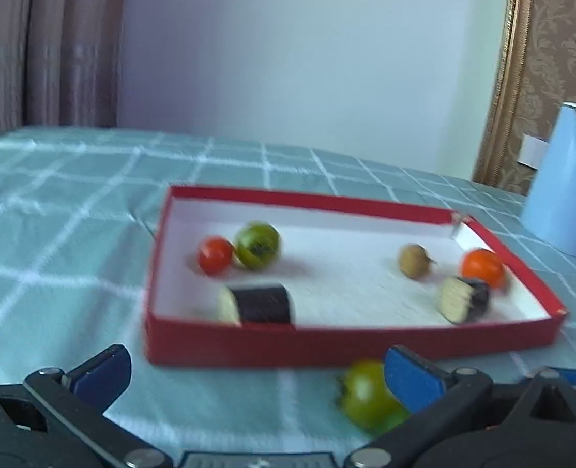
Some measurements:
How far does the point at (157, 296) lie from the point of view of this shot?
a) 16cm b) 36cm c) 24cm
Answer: c
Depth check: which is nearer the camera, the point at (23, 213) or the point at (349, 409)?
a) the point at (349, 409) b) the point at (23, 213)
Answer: a
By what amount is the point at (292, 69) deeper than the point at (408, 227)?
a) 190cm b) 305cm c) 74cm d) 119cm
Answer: c
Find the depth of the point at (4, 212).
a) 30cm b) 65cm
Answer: a
